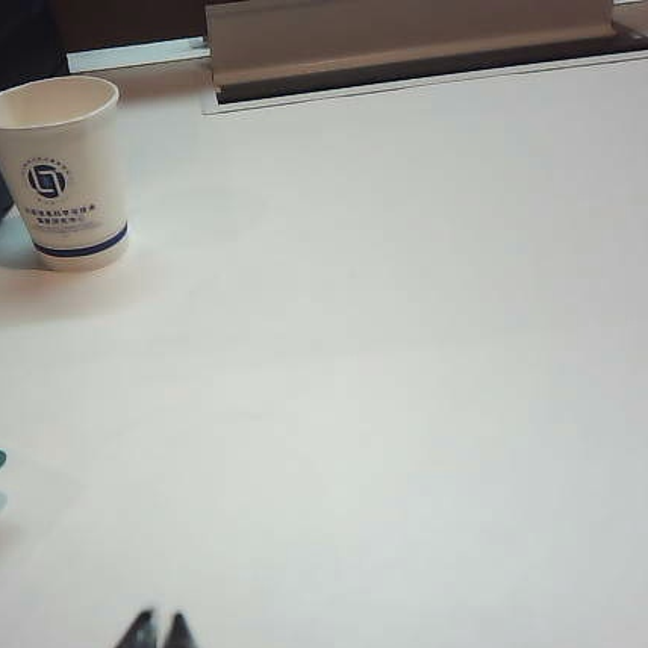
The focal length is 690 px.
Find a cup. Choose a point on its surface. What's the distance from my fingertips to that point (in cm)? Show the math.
Where the fingertips would meet: pixel (159, 640), depth ≈ 9.5 cm
Cup: pixel (50, 129), depth ≈ 32.7 cm
Ahead = object depth − fingertip depth = 32.7 − 9.5 = 23.2 cm
Right of the fingertips ≈ -7.4 cm
Down from the fingertips ≈ -15.0 cm
Total distance = √(ahead² + right² + down²) = √(23.2² + (-7.4)² + (-15.0)²) = 28.6 cm
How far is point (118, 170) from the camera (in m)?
0.370
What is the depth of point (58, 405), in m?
0.302
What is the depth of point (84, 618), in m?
0.222
